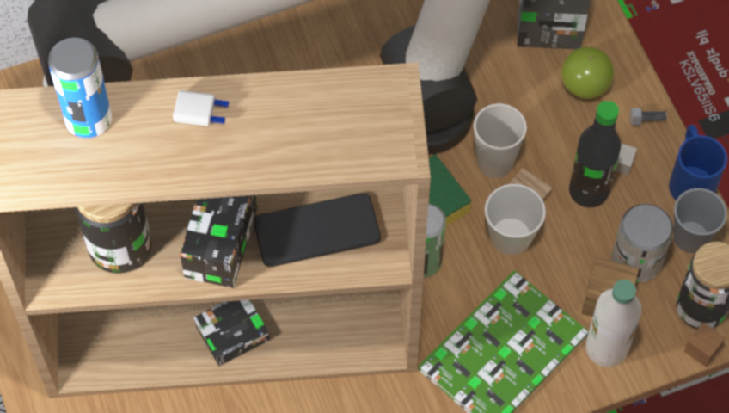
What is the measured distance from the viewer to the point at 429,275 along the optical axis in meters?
2.596

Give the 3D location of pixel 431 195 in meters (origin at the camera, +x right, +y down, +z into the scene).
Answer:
(0.098, -0.016, 2.622)

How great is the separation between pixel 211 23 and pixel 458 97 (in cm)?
44.5

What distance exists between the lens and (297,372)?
2519 millimetres

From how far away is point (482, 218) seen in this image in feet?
8.683

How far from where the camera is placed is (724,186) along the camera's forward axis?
3.457 m

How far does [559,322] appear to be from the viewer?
2.555m

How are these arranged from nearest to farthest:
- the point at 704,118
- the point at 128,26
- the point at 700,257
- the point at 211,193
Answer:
the point at 211,193 < the point at 128,26 < the point at 700,257 < the point at 704,118

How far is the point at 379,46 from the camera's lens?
9.133ft

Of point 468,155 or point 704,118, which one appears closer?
point 468,155

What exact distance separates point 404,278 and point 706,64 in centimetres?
149.3

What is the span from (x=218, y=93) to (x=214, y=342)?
0.536 metres

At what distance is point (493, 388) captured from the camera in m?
2.509

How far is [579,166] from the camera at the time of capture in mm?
2572

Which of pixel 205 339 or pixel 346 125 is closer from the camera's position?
pixel 346 125

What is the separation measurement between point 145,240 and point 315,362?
15.15 inches

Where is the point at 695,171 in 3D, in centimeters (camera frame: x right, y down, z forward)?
(49.0, -5.2, 267.8)
